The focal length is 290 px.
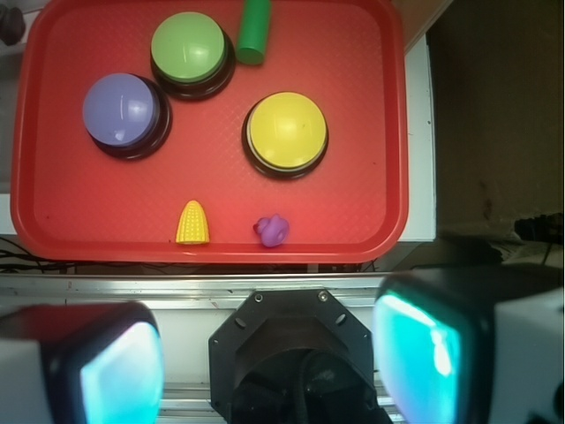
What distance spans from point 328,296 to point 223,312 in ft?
0.339

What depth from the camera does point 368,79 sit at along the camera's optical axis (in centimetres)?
30.9

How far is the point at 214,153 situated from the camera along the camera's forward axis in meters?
0.299

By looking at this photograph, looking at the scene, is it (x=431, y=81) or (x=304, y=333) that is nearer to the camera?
(x=304, y=333)

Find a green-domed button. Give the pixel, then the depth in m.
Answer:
[188, 49], 0.267 m

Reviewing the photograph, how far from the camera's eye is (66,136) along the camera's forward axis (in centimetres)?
29.5

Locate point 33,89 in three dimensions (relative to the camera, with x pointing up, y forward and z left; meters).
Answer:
(0.137, 0.289, 0.254)

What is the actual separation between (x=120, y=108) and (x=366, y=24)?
27.6 cm

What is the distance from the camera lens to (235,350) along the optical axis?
25.7 centimetres

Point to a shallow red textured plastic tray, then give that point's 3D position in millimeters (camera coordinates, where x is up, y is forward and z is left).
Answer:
(371, 114), at (109, 308, -110)

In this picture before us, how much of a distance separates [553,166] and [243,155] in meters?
0.311

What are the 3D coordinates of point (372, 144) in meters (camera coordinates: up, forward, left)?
(0.076, 0.307, -0.110)

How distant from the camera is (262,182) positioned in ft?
0.982

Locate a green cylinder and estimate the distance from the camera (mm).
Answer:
[253, 31], 280 mm

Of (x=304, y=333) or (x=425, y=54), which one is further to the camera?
(x=425, y=54)

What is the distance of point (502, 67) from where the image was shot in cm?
29.2

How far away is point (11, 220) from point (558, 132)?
551 millimetres

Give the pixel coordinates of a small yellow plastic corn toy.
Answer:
(192, 223)

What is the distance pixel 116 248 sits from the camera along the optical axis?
282mm

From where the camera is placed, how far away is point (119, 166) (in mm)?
295
